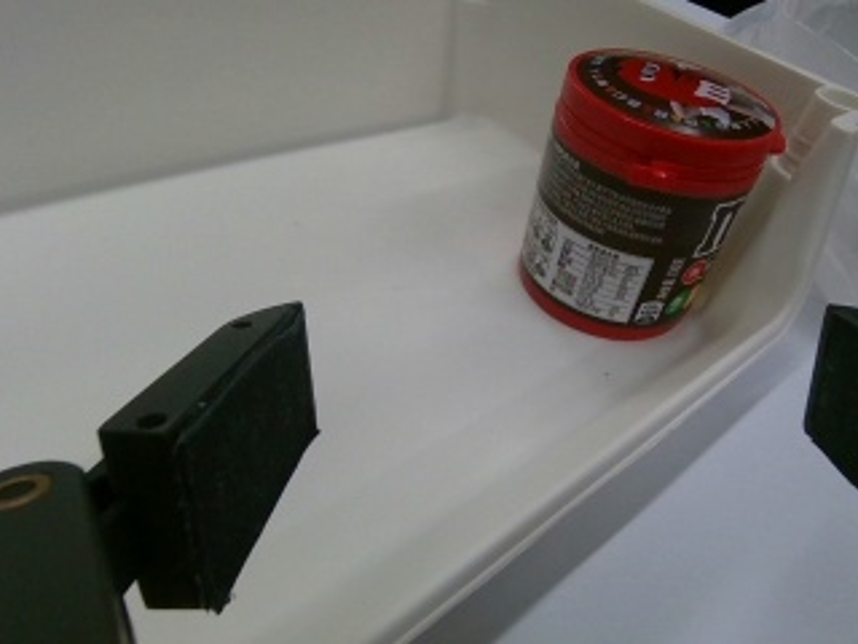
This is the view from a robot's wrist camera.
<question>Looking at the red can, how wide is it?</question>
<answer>6.1cm, roughly.</answer>
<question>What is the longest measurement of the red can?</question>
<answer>Approximately 9.0cm.</answer>
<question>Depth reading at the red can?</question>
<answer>It's about 15.3cm away.</answer>
